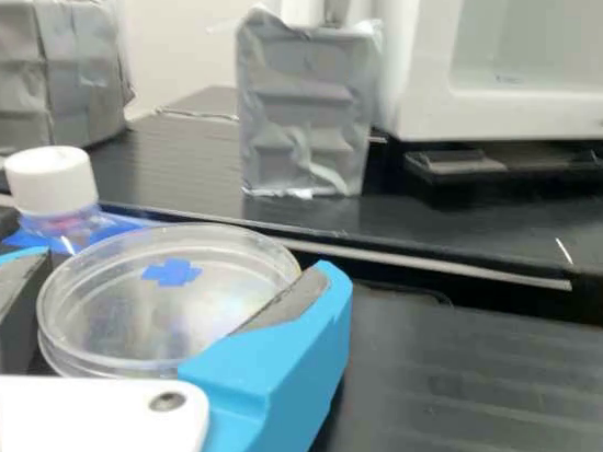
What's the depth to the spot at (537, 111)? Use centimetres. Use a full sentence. Relative to the camera, the spot at (537, 111) sits at a depth of 38.1 cm.
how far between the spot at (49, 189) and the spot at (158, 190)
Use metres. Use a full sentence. The Euclidean distance from the spot at (49, 189) to the spot at (158, 190) measures 0.097 m.
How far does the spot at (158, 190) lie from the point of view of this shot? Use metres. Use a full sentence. The depth of the spot at (158, 190) is 0.354 m.
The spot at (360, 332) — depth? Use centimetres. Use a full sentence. Looking through the camera, the spot at (360, 332) is about 19.3 cm away.
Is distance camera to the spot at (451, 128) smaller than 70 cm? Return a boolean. true
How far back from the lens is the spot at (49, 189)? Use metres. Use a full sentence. The spot at (49, 189) lies at roughly 0.261 m from the camera.
